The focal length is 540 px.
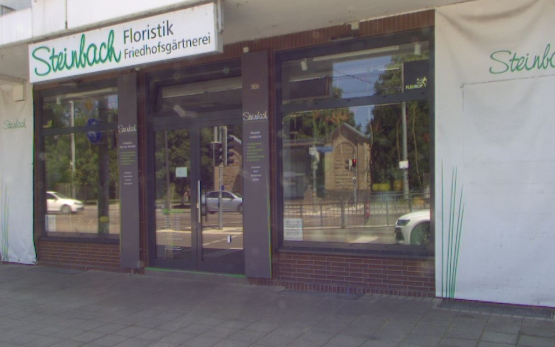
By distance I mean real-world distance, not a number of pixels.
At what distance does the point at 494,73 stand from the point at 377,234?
7.22 feet

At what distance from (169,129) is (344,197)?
288cm

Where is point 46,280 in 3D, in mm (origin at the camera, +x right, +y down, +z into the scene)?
(-3603, 1597, 8058)

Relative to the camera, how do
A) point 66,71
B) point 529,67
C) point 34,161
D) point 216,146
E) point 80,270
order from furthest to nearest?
1. point 216,146
2. point 34,161
3. point 80,270
4. point 66,71
5. point 529,67

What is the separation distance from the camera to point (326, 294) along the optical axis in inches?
272

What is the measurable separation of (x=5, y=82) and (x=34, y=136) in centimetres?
114

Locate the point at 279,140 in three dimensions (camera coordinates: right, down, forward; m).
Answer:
(0.01, -0.42, 7.40)

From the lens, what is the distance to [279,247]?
7336 millimetres

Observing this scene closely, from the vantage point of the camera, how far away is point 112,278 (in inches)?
321

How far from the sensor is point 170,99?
9.64 m

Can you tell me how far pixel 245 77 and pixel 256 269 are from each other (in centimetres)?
253

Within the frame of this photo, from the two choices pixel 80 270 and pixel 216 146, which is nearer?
pixel 80 270

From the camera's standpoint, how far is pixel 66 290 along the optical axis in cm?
739

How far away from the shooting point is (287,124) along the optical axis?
7.76m

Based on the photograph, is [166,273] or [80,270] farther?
[80,270]

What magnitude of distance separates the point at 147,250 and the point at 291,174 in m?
2.59

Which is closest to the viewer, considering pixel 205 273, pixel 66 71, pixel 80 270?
pixel 66 71

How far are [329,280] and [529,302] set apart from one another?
7.53 ft

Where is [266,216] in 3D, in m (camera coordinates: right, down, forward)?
(-0.17, 0.56, 7.28)

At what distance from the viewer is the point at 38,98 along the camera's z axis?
9.63 m

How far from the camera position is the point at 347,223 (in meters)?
7.31

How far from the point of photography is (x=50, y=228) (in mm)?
9707

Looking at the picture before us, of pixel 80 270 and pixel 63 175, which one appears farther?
pixel 63 175
